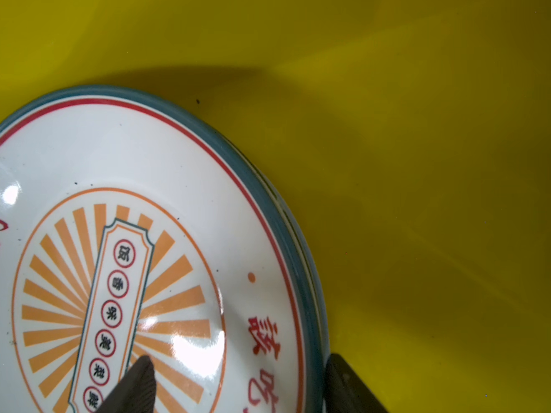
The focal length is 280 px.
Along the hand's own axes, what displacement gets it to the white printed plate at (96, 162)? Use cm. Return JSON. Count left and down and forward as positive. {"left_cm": 6.2, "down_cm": -4.9, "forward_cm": 6.3}
